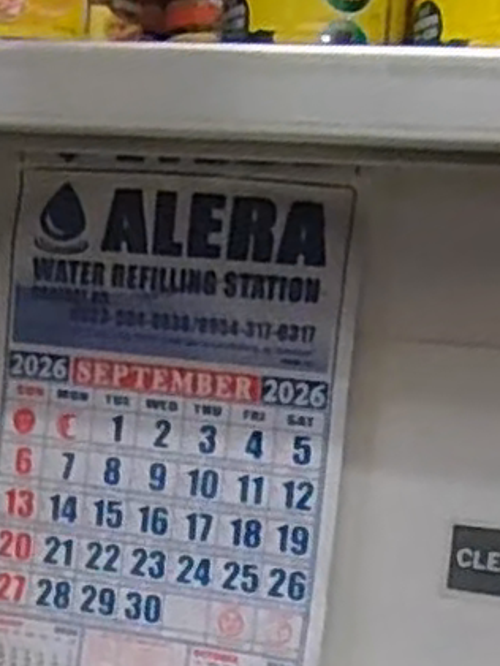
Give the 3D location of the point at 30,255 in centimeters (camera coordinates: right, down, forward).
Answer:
(-16.9, -6.0, 77.4)

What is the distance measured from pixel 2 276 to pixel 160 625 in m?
0.297

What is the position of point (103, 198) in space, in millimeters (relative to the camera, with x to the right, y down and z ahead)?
(-111, -101, 766)

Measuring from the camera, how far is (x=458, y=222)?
0.765 meters

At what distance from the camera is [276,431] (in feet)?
2.405

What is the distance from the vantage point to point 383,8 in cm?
54.2

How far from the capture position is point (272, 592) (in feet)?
2.386

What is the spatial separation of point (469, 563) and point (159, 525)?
0.232 metres

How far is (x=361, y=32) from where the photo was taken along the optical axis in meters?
0.534

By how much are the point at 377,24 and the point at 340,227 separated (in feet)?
0.678

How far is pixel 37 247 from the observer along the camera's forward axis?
0.773 meters

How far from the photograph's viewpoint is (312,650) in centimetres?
71.7

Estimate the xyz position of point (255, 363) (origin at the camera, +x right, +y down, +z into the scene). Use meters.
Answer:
(0.004, 0.022, 0.738)

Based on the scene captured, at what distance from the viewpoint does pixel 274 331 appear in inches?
28.94

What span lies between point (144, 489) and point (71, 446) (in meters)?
0.067

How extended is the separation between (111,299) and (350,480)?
0.225m

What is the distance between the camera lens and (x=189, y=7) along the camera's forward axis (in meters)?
0.621

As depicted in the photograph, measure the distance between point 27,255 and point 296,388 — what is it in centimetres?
23.3
